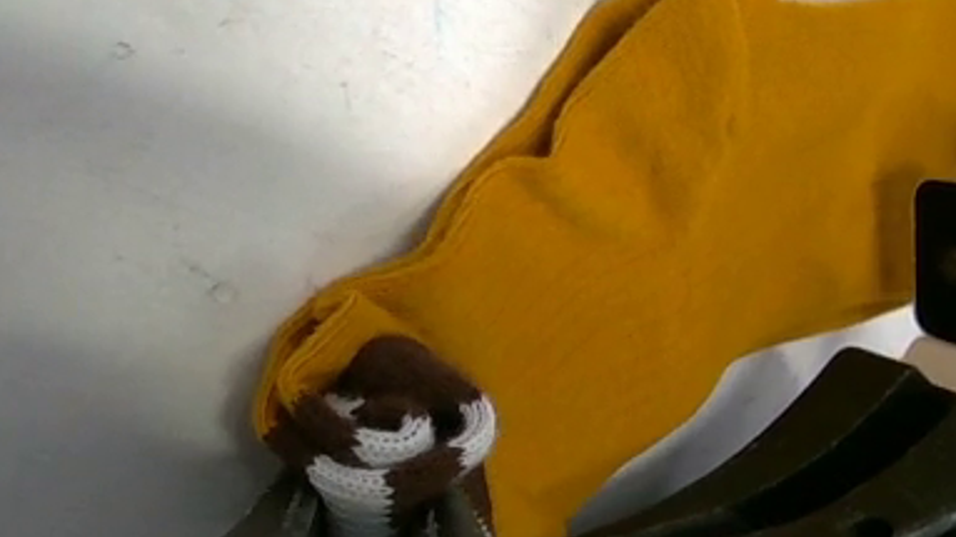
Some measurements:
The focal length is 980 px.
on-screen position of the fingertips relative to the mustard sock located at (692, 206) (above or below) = below
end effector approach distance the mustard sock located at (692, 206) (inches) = 2.4
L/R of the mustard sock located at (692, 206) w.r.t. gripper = right
